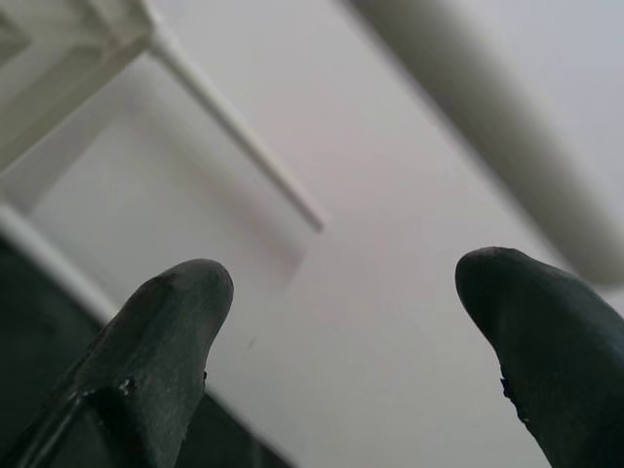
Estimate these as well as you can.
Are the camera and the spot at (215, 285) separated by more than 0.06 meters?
Yes
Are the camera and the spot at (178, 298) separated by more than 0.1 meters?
No
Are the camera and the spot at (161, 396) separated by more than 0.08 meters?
No
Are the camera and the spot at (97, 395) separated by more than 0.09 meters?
No
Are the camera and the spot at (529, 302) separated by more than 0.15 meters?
No
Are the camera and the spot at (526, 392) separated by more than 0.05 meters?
Yes
